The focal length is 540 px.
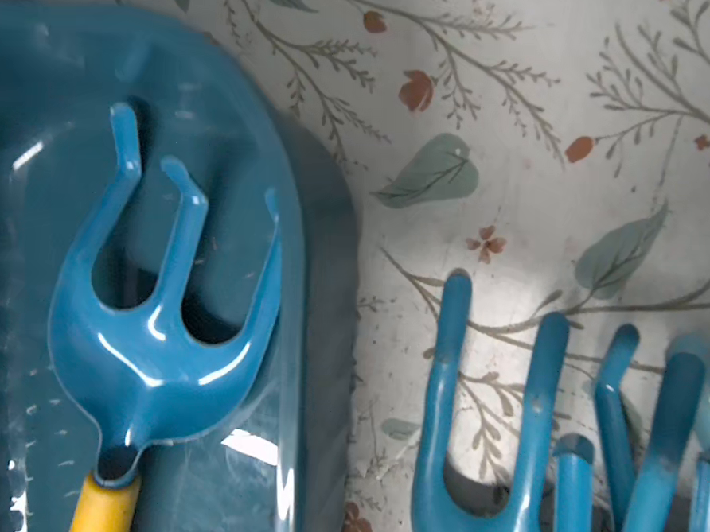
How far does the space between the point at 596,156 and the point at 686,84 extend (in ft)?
0.10

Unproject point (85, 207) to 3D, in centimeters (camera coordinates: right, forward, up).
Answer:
(-9.7, 21.5, 2.0)

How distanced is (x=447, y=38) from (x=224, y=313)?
0.12 metres

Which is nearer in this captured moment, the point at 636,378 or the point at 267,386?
the point at 636,378

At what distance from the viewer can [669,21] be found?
140 millimetres

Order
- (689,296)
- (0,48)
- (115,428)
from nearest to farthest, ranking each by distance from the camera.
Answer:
(689,296), (0,48), (115,428)

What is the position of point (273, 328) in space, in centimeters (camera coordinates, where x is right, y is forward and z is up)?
(-2.6, 18.8, -2.0)

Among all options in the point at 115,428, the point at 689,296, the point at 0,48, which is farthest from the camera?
the point at 115,428

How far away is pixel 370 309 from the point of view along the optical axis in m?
0.18

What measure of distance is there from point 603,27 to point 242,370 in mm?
153

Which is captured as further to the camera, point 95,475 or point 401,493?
point 95,475

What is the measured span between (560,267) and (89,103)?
16.8 centimetres

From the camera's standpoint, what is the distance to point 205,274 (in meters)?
0.20

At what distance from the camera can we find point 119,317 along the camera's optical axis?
0.639 ft

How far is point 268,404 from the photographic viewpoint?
19.4 centimetres

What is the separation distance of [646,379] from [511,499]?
0.05 meters

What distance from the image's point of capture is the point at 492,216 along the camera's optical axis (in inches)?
6.41

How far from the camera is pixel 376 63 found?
17.4 centimetres

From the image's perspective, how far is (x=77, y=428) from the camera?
0.23m

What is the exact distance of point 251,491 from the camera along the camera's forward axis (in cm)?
20.0

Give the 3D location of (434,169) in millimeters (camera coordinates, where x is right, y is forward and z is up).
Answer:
(26, 169, 29)

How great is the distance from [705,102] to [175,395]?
0.19 meters

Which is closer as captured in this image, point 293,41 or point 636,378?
point 636,378
